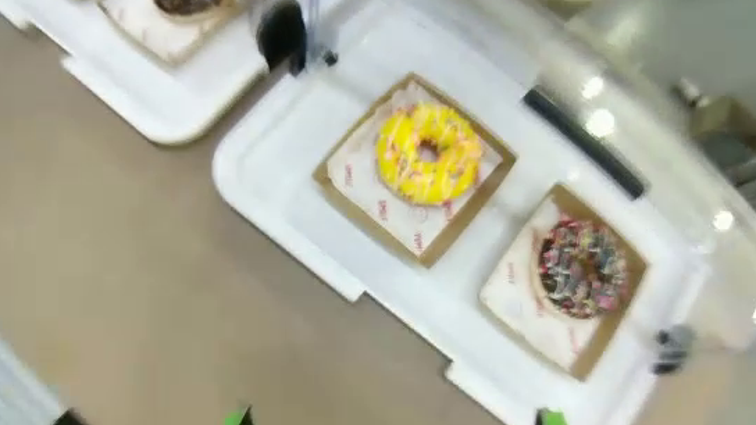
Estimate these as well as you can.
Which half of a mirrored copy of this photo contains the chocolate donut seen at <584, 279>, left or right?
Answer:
left
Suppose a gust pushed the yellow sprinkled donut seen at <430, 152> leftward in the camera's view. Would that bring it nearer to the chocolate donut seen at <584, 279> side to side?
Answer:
no
